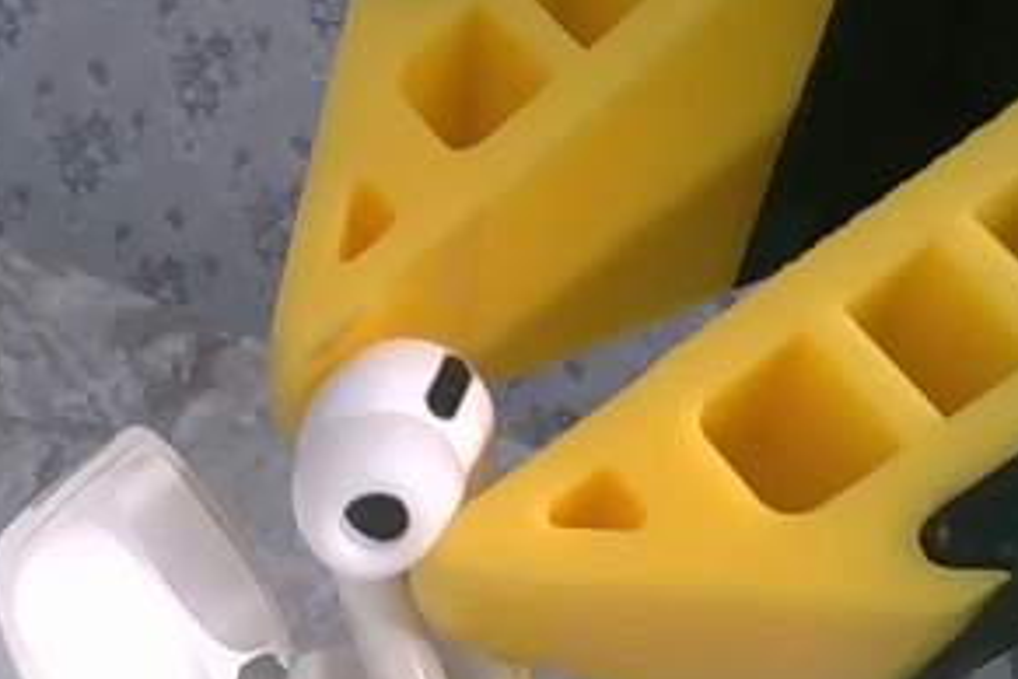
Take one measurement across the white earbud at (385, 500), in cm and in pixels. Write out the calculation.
True size ≈ 2.2 cm
Opposite edges: (364, 665), (407, 339)
Apparent size = √((407 - 364)² + (665 - 339)²) = 329 px
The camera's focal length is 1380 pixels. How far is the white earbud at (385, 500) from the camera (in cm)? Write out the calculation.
Depth = focal length · true size / apparent size = 1380 · 2.2 / 329 = 9.2 cm
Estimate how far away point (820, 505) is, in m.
0.090
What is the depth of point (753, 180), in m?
0.117
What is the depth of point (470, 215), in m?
0.099
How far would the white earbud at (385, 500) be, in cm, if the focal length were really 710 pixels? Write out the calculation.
Depth = focal length · true size / apparent size = 710 · 2.2 / 329 = 4.7 cm
